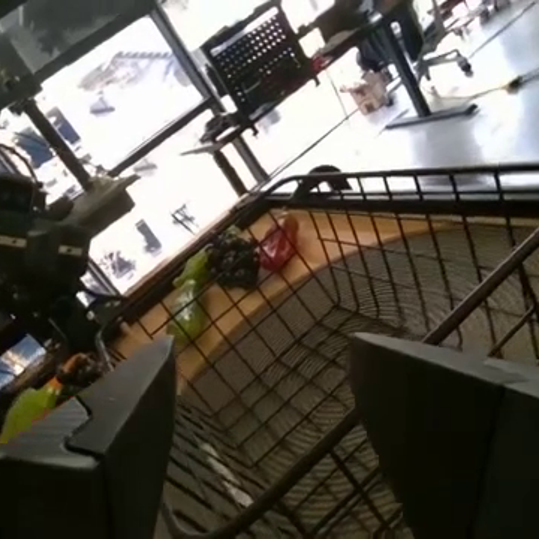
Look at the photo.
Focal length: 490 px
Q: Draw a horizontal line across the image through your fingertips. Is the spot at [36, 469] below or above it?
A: below
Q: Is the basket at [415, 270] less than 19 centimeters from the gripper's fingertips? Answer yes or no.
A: no
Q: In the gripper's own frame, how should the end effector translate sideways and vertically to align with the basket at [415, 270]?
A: right by 16.1 centimeters and down by 9.3 centimeters
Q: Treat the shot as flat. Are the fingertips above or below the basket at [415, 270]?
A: below
